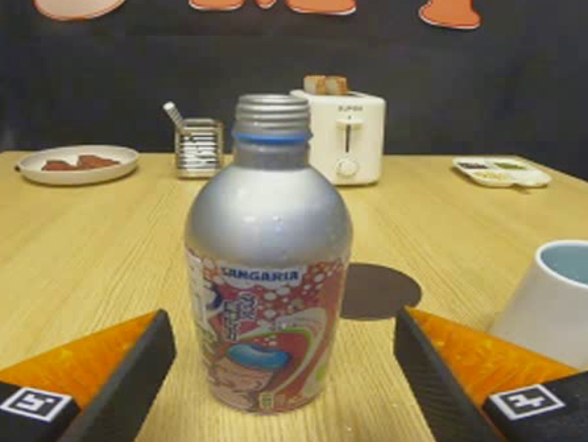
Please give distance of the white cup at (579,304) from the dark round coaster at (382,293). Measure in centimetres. Best guess: 16.5 centimetres.
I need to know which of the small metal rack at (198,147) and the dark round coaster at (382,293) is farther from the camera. I think the small metal rack.
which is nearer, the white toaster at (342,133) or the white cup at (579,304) That would be the white cup.
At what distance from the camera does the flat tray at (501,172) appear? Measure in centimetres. I'd estimate 68.0 centimetres.
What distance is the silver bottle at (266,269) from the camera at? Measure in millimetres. The camera is 155 millimetres from the silver bottle at (266,269).
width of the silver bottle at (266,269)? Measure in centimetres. I'd say 6.5 centimetres.
